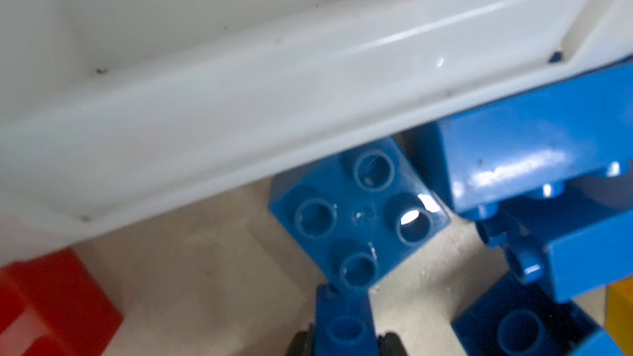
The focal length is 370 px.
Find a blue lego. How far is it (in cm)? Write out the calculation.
Pixel: (354, 203)
Edge pixels: (303, 248), (408, 162)
Apparent span = sqrt((408 - 303)^2 + (248 - 162)^2) = 136 px
True span: about 3.1 cm
Depth = focal length * true span / apparent span = 370 * 3.1 / 136 = 8.4 cm
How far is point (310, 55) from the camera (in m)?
0.055
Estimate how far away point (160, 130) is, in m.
0.053
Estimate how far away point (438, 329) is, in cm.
12.0
